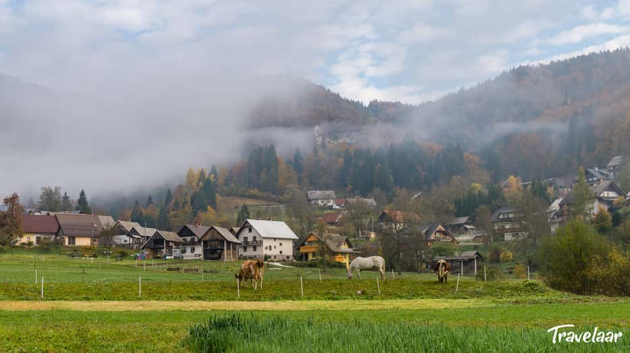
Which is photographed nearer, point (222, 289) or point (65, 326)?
point (65, 326)

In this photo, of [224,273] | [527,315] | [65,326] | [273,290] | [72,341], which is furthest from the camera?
[224,273]

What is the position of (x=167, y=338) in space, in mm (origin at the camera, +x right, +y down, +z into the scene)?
(-4427, 4872, 18250)

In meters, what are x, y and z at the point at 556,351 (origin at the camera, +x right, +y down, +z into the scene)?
(5.00, 3.65, 12.61)

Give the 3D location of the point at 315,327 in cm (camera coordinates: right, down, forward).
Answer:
(1, 427, 1720)

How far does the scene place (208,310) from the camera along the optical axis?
32.0 meters

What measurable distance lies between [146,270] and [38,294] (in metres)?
34.9

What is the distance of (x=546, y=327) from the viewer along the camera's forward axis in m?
21.6

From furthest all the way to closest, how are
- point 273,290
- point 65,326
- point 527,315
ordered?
point 273,290 > point 527,315 > point 65,326

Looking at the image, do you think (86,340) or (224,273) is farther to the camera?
(224,273)

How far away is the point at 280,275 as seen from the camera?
67.9m

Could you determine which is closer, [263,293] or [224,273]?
[263,293]

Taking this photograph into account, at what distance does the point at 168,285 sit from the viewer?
45469 mm

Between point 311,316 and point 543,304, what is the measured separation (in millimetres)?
18173

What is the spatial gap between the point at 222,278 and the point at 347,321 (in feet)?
143

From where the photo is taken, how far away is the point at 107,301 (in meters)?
37.2

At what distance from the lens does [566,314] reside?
29.7 metres

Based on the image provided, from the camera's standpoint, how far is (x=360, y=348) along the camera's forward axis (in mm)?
13859

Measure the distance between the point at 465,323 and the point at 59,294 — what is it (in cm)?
2703

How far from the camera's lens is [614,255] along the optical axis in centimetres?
5781

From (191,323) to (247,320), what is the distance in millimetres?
6633

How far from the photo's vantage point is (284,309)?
3397 centimetres

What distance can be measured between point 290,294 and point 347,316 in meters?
15.8
